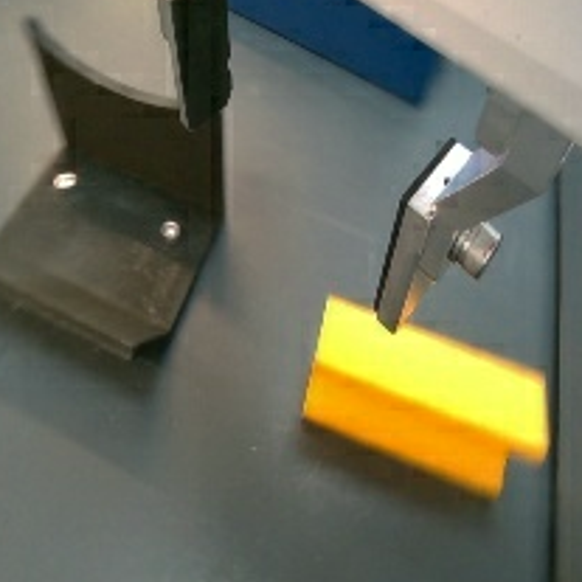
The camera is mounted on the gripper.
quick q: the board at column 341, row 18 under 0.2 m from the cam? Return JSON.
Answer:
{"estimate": false}
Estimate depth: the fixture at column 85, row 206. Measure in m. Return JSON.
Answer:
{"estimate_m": 0.268}
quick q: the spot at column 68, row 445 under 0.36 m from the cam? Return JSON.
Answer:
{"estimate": true}
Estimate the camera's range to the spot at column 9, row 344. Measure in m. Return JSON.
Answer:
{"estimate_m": 0.232}
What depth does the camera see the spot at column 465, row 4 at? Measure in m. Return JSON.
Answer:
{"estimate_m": 0.066}
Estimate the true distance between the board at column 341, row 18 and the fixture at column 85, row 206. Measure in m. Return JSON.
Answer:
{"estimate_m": 0.220}
